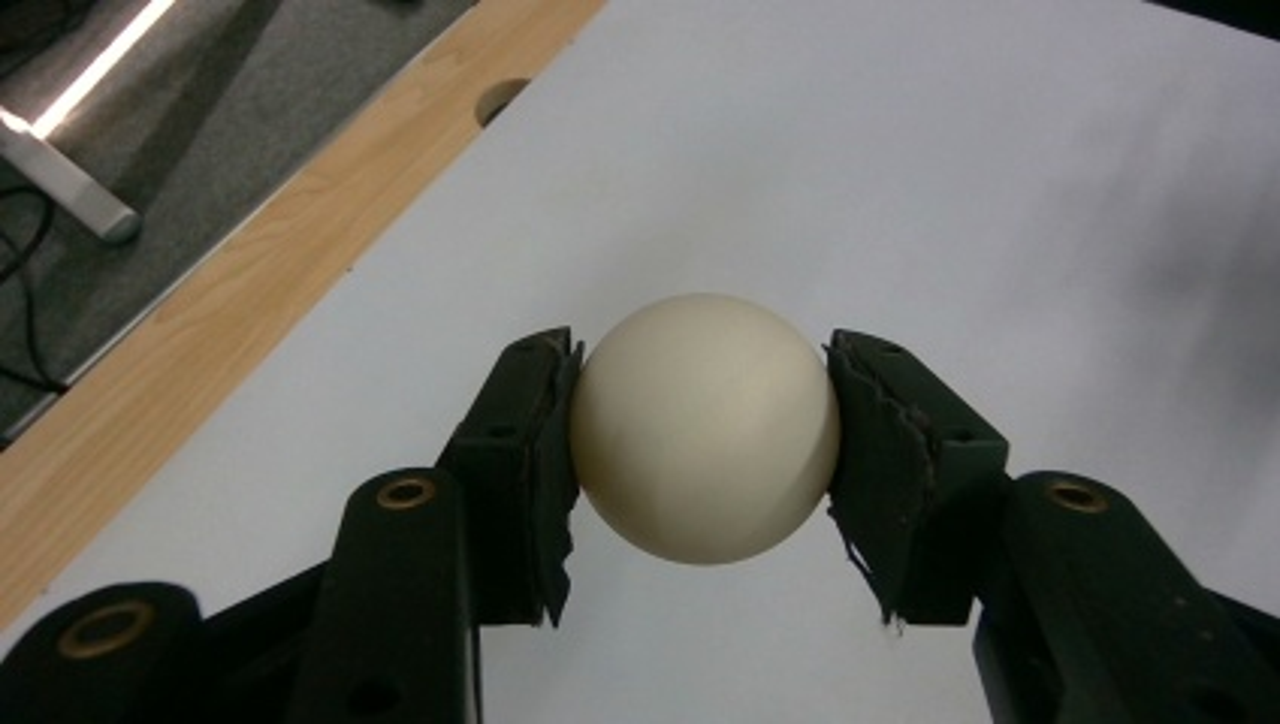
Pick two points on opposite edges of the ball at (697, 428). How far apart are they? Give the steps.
Actual size ≈ 3.8 cm
Edge pixels: (572, 428), (837, 428)
Apparent size = 837 - 572 = 265 px
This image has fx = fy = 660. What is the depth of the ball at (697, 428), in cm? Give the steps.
Distance from the camera = focal length × actual size / apparent size = 660 × 3.8 / 265 = 9.5 cm
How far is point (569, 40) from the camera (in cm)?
44.5
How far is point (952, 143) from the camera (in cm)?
36.5
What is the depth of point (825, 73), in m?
0.391
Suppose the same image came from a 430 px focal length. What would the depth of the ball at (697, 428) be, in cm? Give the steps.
Distance from the camera = focal length × actual size / apparent size = 430 × 3.8 / 265 = 6.2 cm
